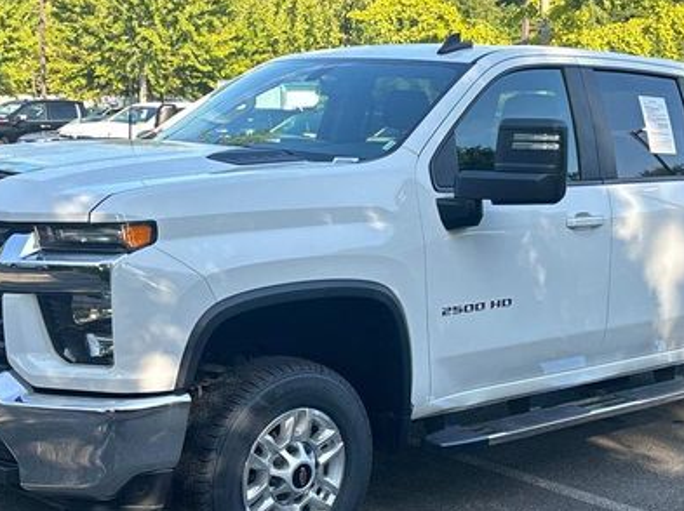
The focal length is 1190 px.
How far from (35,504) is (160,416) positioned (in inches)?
58.7

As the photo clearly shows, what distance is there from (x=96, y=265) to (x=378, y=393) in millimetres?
1463

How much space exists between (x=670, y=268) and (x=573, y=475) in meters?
1.12

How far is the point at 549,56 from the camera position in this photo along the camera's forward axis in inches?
214

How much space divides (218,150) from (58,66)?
47.8 m

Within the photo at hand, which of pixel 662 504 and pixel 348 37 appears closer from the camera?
pixel 662 504

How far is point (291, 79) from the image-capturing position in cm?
563

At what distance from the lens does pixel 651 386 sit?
577 cm

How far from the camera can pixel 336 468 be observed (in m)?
4.50

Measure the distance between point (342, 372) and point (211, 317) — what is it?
40.9 inches

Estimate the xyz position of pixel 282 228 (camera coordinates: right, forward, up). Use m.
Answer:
(-0.21, 4.22, 0.09)

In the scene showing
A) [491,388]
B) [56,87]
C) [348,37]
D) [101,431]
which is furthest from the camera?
[56,87]

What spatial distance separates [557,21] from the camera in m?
21.3

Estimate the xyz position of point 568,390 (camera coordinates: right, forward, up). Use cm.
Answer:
(104, 542, -62)

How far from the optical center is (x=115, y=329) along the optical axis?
12.6ft

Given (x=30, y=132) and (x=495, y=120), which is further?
(x=30, y=132)

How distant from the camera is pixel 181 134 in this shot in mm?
5583

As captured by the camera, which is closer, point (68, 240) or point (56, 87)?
point (68, 240)

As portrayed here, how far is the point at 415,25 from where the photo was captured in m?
22.7

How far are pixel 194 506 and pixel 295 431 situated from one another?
18.6 inches

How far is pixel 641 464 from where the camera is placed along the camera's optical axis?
5.95 meters

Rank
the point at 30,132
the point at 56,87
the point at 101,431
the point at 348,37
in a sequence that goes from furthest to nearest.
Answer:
the point at 56,87
the point at 348,37
the point at 30,132
the point at 101,431

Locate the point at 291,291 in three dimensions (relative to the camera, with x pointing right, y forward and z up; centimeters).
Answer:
(-18, 421, -13)
